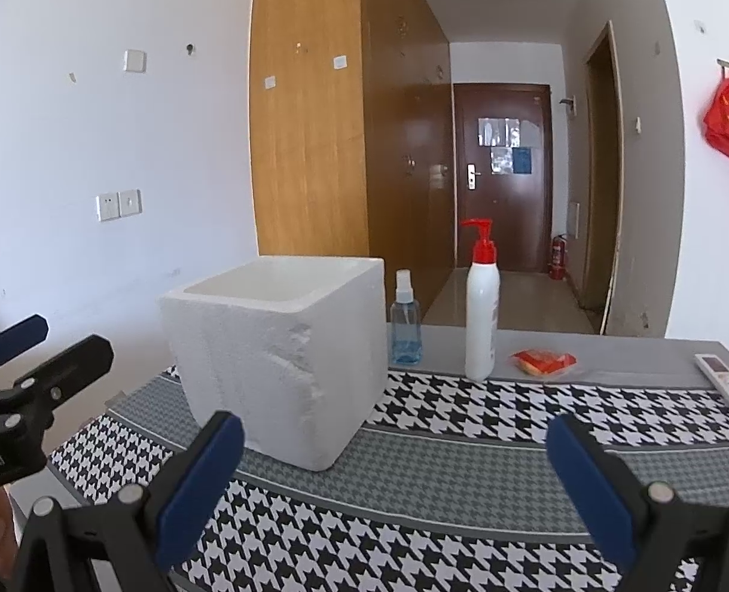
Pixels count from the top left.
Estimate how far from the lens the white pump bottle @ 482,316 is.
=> 41.4 cm
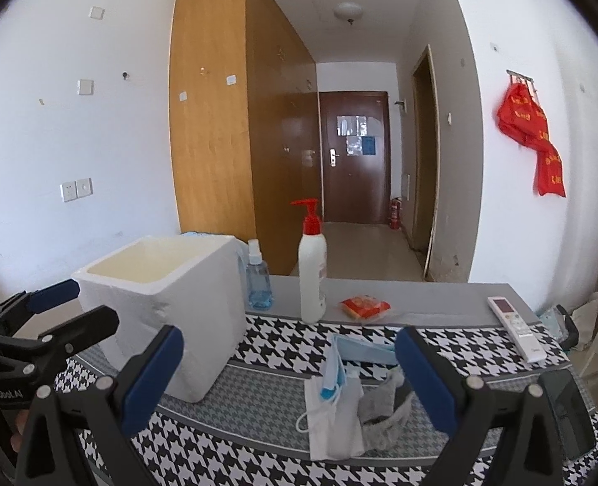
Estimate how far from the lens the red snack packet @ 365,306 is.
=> 40.9 cm
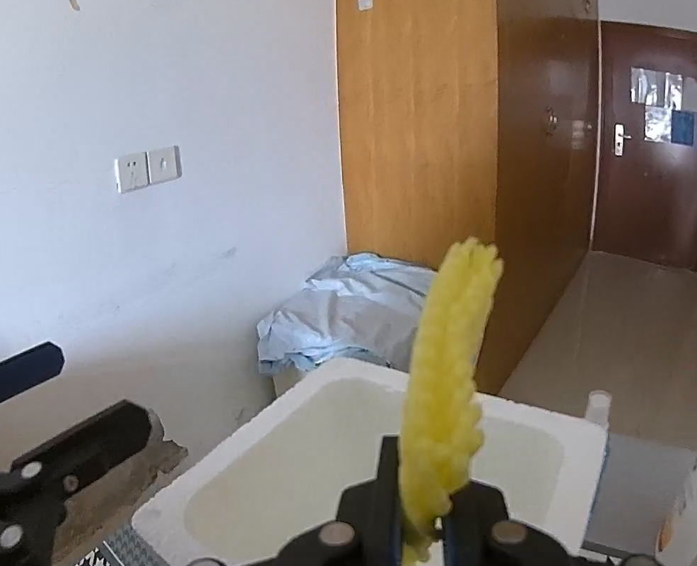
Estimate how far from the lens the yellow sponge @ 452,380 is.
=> 8.0 cm
